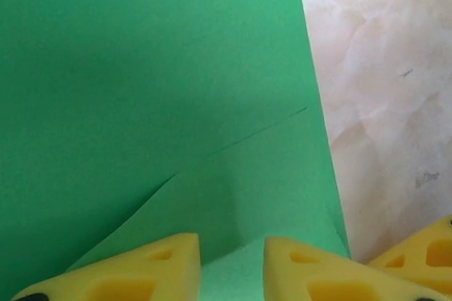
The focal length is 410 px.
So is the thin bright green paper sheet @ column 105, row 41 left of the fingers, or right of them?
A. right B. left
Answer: B.
